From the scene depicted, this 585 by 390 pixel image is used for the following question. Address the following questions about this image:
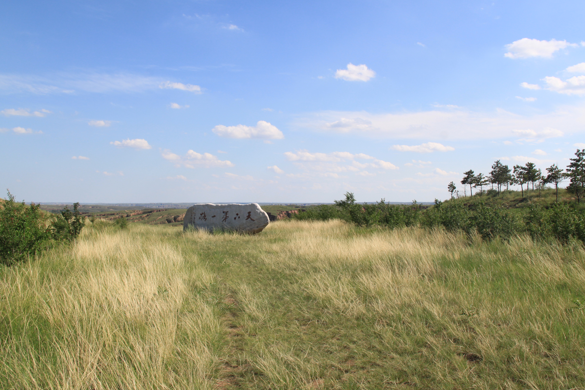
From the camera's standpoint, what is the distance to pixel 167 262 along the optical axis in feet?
24.0

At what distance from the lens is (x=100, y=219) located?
1863 centimetres

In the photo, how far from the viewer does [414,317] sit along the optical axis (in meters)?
4.22

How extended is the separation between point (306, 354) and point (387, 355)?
3.06 feet

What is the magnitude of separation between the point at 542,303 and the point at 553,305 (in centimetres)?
12

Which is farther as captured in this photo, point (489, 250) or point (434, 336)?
point (489, 250)

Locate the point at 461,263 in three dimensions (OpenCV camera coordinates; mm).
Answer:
(3875, 1583, 6682)

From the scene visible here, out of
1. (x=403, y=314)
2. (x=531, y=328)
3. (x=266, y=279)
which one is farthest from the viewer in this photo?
(x=266, y=279)

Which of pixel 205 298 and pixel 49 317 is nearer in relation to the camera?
pixel 49 317

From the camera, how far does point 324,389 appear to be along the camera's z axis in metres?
2.79

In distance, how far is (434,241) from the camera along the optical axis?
31.7 feet

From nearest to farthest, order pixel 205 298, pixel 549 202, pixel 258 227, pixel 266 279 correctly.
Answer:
pixel 205 298 < pixel 266 279 < pixel 258 227 < pixel 549 202

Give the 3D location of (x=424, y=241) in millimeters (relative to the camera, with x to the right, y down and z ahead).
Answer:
(4326, 1526, 9578)

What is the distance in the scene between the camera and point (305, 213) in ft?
84.6

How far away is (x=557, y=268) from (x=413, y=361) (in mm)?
4379

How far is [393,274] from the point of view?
20.7 ft

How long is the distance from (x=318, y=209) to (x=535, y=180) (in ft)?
164

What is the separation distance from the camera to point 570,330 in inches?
135

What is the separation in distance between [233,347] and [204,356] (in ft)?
1.84

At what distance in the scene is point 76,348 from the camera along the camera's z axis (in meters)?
3.34

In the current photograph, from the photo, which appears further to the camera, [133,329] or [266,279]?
[266,279]

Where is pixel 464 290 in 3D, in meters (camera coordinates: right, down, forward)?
(2.90, 1.62, 4.93)

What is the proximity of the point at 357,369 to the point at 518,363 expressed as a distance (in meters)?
1.59
